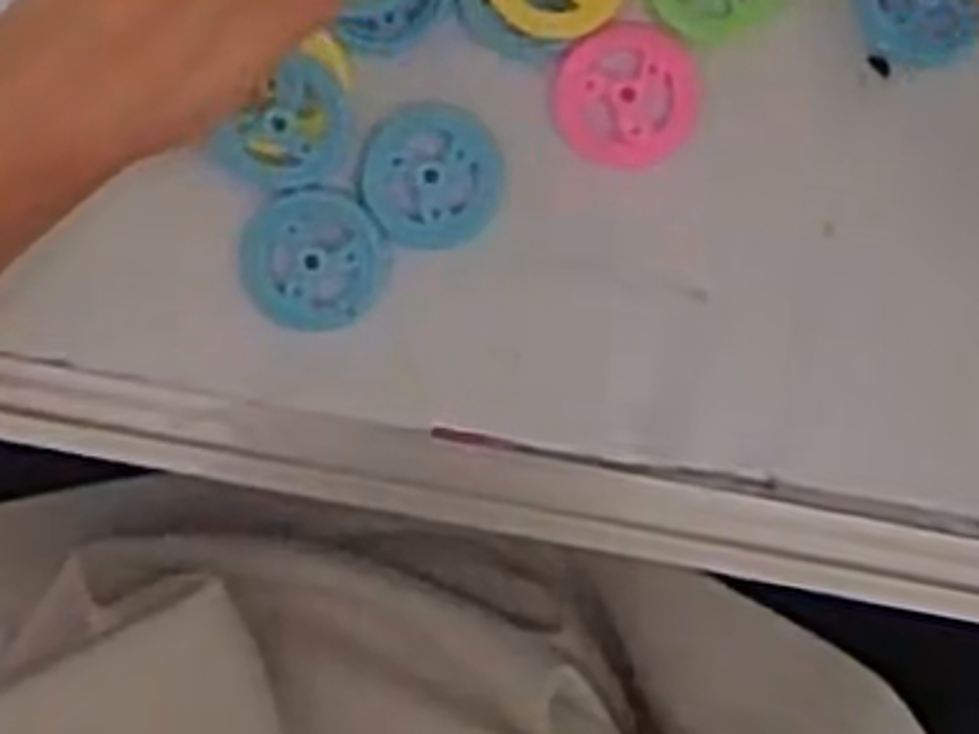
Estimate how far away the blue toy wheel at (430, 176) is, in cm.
36.1
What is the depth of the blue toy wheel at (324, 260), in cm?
36.2
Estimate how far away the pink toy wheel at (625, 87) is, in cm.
35.8
